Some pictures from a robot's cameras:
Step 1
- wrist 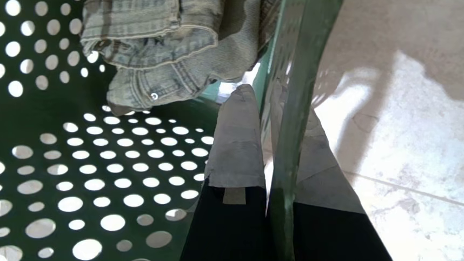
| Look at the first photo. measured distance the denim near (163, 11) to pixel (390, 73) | 0.251 m |
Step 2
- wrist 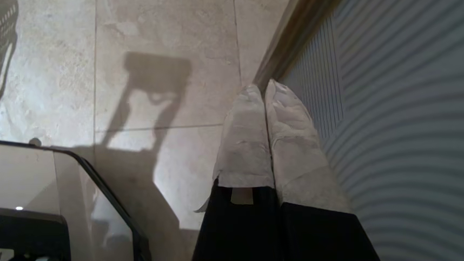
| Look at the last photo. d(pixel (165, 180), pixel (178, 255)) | 0.162 m |
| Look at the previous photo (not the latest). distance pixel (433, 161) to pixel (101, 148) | 0.359 m |
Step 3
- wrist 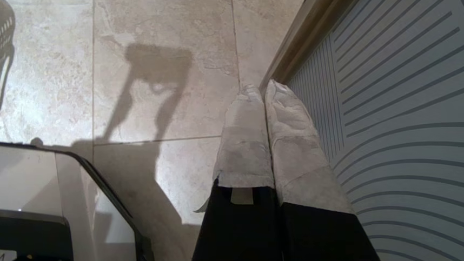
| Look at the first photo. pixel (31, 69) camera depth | 0.301 m |
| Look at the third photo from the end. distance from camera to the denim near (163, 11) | 0.310 m |
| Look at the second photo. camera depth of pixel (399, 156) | 0.275 m |
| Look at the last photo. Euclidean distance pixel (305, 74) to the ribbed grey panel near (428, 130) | 0.247 m |
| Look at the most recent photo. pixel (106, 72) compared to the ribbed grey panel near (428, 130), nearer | the ribbed grey panel near (428, 130) |
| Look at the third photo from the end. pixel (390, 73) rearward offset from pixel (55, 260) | 0.157 m |
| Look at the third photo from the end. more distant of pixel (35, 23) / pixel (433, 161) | pixel (433, 161) |
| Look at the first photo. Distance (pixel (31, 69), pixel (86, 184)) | 0.117 m |
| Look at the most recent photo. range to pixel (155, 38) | 0.829 m |
